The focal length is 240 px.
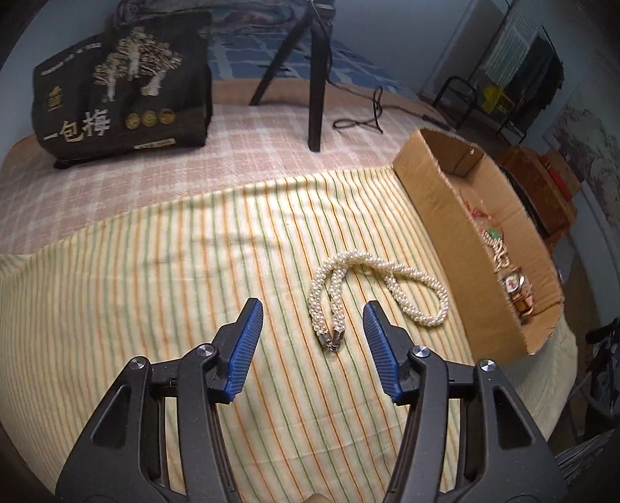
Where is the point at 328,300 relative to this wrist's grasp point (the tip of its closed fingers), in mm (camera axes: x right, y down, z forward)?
(14, 6, 42)

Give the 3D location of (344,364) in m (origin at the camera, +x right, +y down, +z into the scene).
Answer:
(0.023, 0.083, 0.149)

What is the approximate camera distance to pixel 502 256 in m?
0.253

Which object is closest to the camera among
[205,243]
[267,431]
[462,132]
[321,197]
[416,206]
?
[267,431]

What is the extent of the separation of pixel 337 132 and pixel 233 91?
0.178 m

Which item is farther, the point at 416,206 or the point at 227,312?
the point at 416,206

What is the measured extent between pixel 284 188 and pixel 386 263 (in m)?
0.110

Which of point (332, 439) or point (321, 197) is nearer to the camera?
point (332, 439)

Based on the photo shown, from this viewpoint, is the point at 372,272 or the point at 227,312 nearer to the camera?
the point at 227,312

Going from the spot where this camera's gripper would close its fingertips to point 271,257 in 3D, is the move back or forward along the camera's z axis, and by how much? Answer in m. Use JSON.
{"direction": "forward", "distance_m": 0.047}

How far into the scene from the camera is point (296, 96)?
333mm

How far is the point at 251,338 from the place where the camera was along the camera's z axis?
9.6 centimetres

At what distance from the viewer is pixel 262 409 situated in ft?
0.399

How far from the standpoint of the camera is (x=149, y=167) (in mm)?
193

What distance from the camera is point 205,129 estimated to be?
22.2cm

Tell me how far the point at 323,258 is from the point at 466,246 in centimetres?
12.5

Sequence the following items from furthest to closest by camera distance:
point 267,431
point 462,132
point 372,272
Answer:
point 462,132
point 372,272
point 267,431

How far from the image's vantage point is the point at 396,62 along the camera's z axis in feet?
4.563

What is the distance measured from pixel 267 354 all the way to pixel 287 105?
325 mm

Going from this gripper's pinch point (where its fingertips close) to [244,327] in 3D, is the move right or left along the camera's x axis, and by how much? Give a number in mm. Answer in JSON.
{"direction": "left", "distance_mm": 27}

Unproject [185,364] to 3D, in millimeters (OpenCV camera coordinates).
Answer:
(-43, 41, 66)

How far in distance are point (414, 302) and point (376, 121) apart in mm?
291

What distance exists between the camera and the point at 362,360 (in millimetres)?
153

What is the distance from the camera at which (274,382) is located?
0.133m

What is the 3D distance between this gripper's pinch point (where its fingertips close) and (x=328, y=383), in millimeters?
60

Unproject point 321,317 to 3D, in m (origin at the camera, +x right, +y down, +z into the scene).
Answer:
(0.008, 0.050, 0.159)

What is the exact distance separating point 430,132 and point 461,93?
2.139 meters
